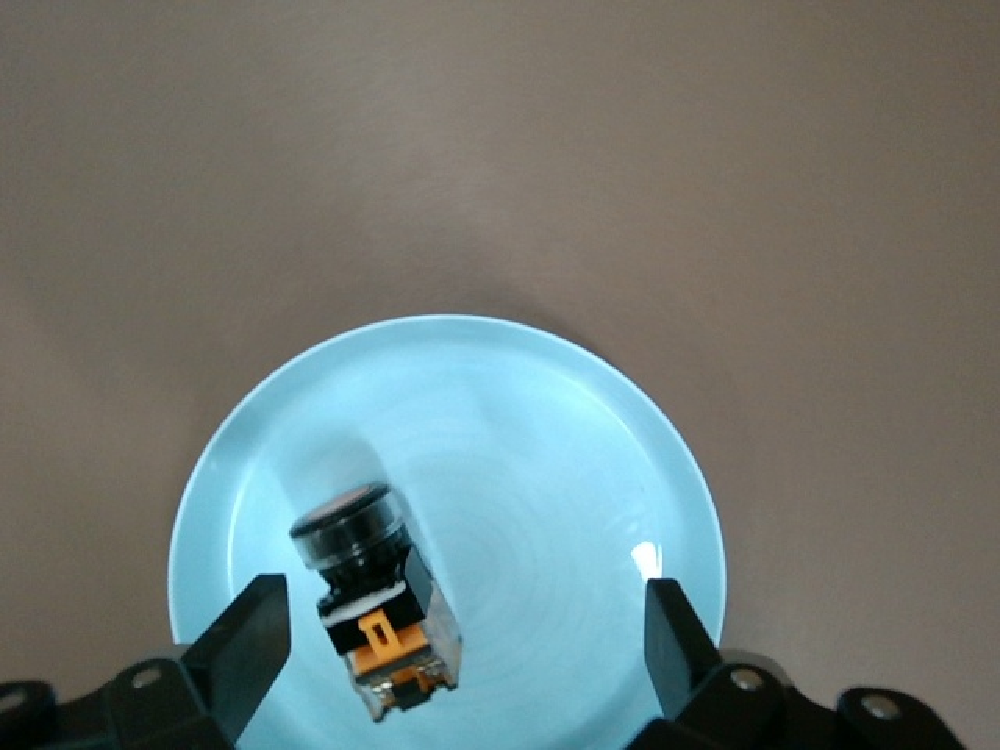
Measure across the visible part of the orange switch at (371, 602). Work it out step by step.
Actual span: about 3.8 cm
Endpoints: (322, 625), (432, 576)
Apparent span = sqrt((432 - 322)^2 + (625 - 576)^2) = 120 px
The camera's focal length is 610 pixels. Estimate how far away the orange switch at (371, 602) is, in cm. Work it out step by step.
Distance = focal length * actual span / apparent span = 610 * 3.8 / 120 = 19.3 cm
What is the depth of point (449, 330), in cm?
20.1
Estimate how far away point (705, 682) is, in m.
0.106
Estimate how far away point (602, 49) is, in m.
0.206
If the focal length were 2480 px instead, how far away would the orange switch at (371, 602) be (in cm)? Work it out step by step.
Distance = focal length * actual span / apparent span = 2480 * 3.8 / 120 = 78.5 cm
